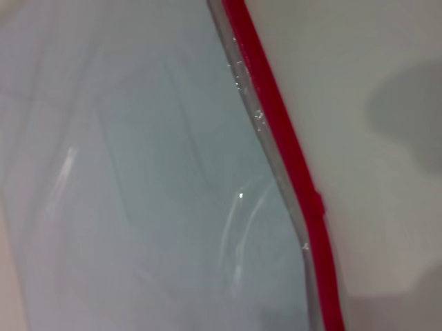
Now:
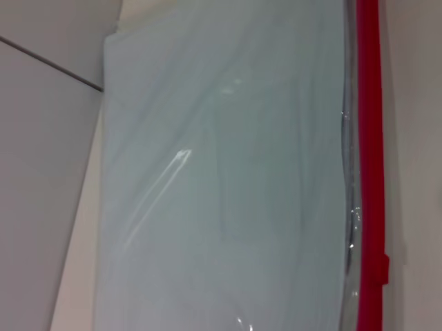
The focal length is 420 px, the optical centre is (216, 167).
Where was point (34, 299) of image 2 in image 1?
out of view
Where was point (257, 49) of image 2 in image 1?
[118, 22]
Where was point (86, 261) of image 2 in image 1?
out of view
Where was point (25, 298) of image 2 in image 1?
out of view
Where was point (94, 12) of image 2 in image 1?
out of view
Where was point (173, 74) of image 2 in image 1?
[43, 56]
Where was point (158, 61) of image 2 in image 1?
[26, 45]
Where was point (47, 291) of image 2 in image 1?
out of view
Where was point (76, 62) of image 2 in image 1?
out of view
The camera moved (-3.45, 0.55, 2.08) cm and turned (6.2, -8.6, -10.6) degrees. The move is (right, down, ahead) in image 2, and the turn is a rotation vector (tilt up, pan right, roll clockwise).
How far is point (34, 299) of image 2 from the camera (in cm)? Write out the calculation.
Match in image 1: out of view, so can't triangulate
Estimated depth ≈ 32.9 cm
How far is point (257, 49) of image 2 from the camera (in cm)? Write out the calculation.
Match in image 1: (118, 22)
Lens distortion: small
Without the rotation = (118, 22) rotated by (-6.2, 8.6, 10.6) degrees = (207, 64)
Shift in x = 207 − 257 = -50 px
Pixels from centre = 207 − 216 = -9 px
Depth = (focal length × move right − pixels from centre × move ahead) / shift = (420 × (-3.45) − (-9) × 2.08) / (-50) = (-1449 − (-18.72)) / (-50) = -1430.28 / (-50) = 28.6 cm
